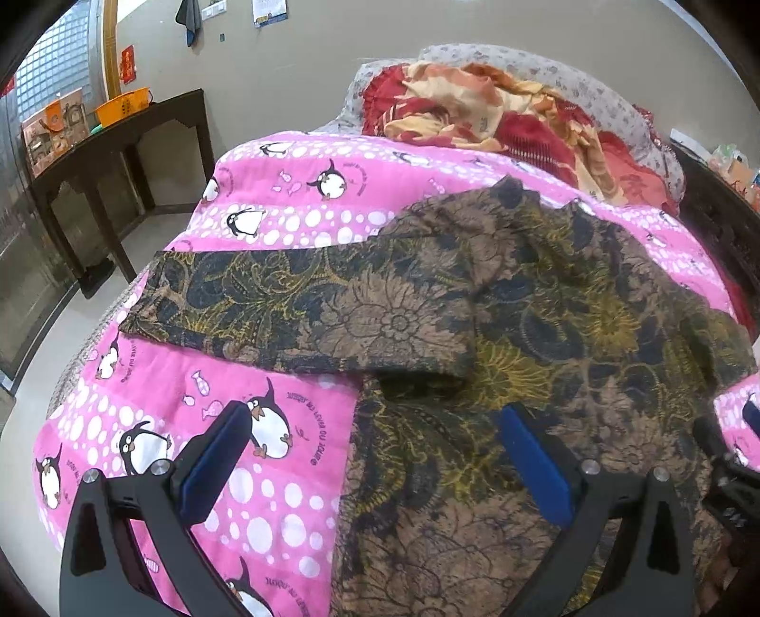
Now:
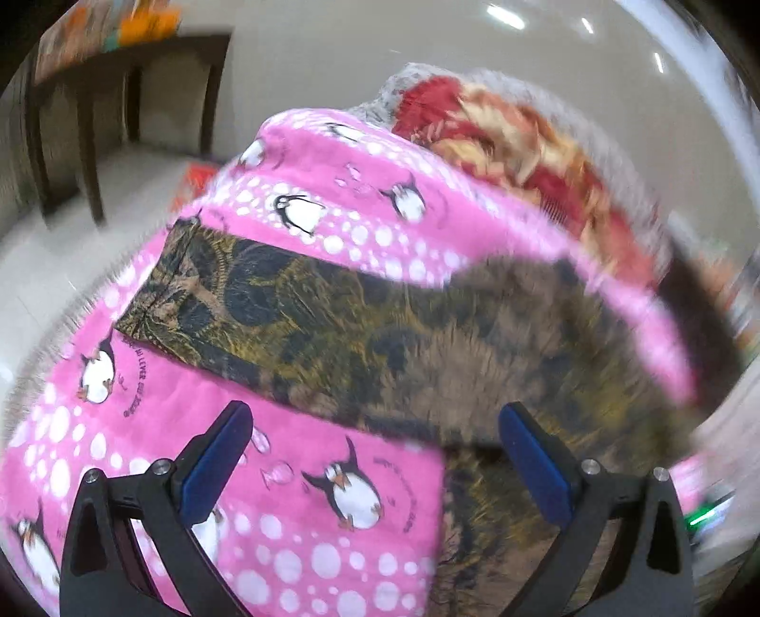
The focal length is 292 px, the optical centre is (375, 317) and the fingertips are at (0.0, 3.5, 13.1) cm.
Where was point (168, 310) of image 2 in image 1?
[149, 310]
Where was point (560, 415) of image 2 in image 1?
[522, 344]
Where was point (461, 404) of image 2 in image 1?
[366, 337]
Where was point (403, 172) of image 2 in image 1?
[324, 161]
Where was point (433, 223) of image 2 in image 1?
[354, 193]
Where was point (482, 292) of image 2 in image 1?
[402, 236]
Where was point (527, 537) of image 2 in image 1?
[471, 488]
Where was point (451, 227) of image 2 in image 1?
[372, 191]
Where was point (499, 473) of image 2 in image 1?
[420, 405]
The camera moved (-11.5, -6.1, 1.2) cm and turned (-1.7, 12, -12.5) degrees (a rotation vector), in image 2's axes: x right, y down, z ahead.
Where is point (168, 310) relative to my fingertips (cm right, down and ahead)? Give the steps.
Match in image 1: (149, 310)
Lens distortion: too large to triangulate
Depth ≈ 16.4 cm
Right of the camera ≈ -14.3 cm
Down from the camera ≈ -0.5 cm
From the fingertips = (right, down, depth) − fingertips = (-14.3, -0.5, 16.4) − (0.0, 3.5, 13.1) = (-14.3, -4.0, 3.3) cm
Between the fingers? no
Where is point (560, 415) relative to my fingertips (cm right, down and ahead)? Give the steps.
Match in image 1: (522, 344)
Lens distortion: too large to triangulate
Depth ≈ 23.9 cm
Right of the camera ≈ 18.7 cm
Down from the camera ≈ 9.9 cm
From the fingertips = (right, down, depth) − fingertips = (18.7, 9.9, 23.9) − (0.0, 3.5, 13.1) = (18.7, 6.4, 10.8) cm
Between the fingers? no
